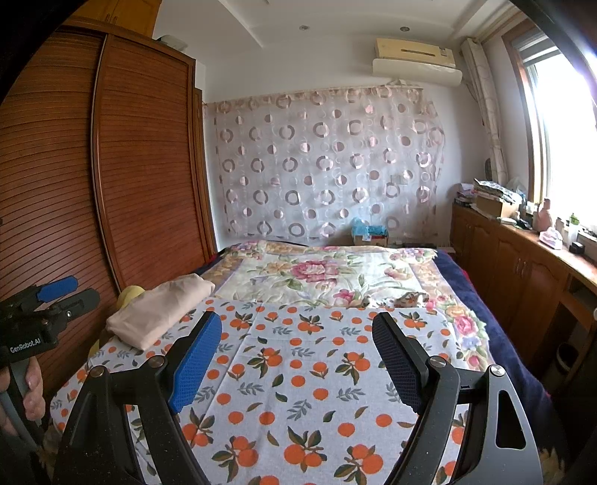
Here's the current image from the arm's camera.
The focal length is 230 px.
1. Can you tell me whether the beige garment at x=161, y=312 or the orange-print cloth at x=306, y=381 is closer to the camera?
The orange-print cloth.
2. Is the camera closer to the point at x=227, y=168 than to the point at x=482, y=215? (Y/N)
N.
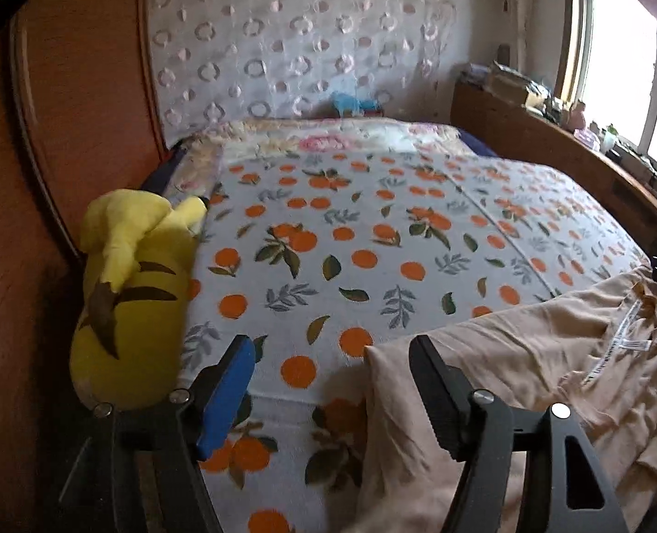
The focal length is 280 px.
3. Can you tell me whether the point at x=239, y=92 or the orange-print blanket at x=338, y=246 is closer to the camera?
The orange-print blanket at x=338, y=246.
4. Is the camera closer to the point at x=503, y=133 than to the point at x=162, y=209? (Y/N)
N.
